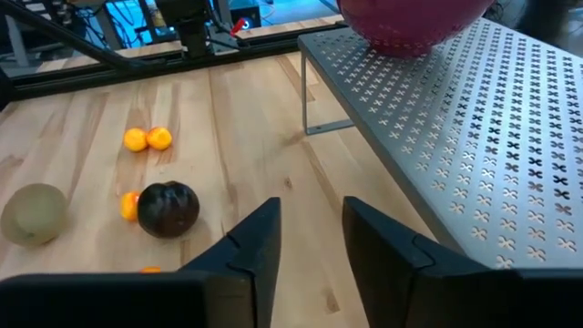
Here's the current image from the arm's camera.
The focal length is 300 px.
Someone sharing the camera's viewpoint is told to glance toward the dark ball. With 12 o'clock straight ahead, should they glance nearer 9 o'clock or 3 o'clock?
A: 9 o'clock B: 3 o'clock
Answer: A
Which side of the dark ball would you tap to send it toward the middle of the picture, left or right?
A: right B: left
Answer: B
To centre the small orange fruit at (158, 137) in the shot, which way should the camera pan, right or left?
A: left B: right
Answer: A
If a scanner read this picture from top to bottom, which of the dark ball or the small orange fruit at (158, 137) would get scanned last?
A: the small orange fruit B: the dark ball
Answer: B
